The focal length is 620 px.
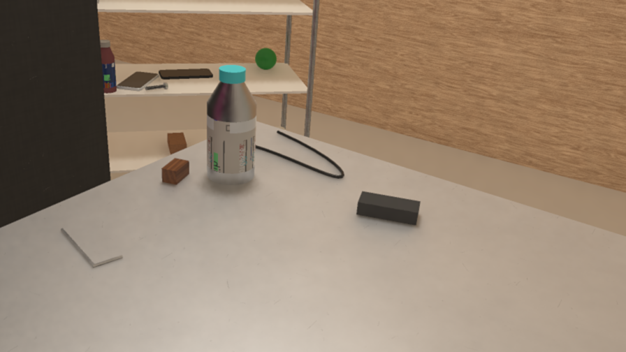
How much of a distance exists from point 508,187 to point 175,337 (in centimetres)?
256.4

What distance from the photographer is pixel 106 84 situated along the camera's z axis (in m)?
1.626

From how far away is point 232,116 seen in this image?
69.9 centimetres

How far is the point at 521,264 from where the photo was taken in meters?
0.627

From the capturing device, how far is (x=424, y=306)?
0.553m

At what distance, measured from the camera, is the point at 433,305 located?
0.555 m

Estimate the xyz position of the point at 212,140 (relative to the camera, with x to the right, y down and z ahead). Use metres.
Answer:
(-0.116, -0.041, 0.720)

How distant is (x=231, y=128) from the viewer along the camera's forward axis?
2.313 ft

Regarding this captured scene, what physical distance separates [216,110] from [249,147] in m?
0.060

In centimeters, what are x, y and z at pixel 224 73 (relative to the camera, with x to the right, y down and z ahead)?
(-9.8, -11.4, 69.3)

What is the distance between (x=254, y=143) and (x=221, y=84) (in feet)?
0.267

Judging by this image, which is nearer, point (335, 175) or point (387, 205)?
point (387, 205)

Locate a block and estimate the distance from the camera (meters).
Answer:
[175, 171], 0.720 meters

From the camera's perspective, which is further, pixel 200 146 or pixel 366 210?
pixel 200 146

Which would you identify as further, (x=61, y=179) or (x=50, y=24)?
(x=61, y=179)

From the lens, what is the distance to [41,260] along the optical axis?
0.573m

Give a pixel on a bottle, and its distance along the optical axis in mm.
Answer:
(231, 128), 705 mm

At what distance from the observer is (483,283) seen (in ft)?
1.938

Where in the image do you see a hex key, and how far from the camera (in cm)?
(85, 255), 58.1 cm

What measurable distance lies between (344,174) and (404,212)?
123 millimetres
